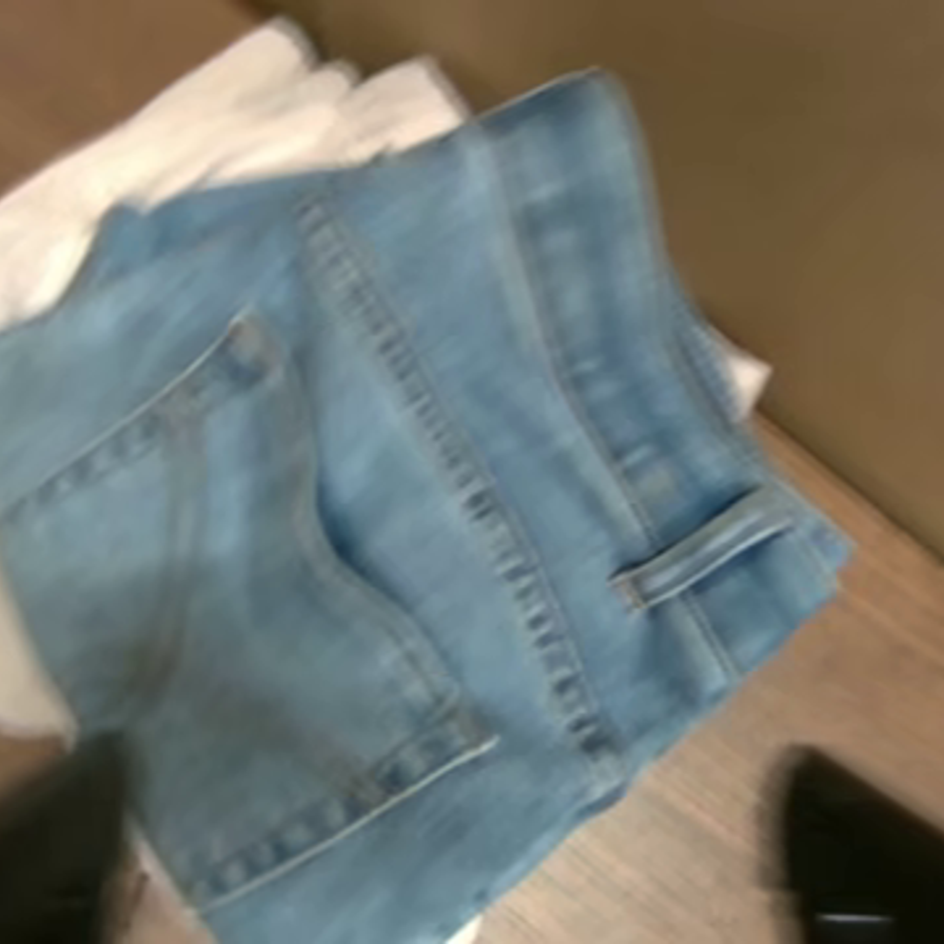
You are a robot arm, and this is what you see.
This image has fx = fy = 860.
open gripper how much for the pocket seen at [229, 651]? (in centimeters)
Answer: About 7.9 cm, judging by the image.
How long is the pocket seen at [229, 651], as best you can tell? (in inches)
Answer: around 5.0 in
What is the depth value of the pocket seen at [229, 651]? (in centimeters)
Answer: Its depth is about 22.6 cm.
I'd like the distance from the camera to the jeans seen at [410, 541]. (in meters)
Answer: About 0.239 m from the camera.
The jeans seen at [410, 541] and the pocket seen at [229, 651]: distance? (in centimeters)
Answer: Close to 5.7 cm.
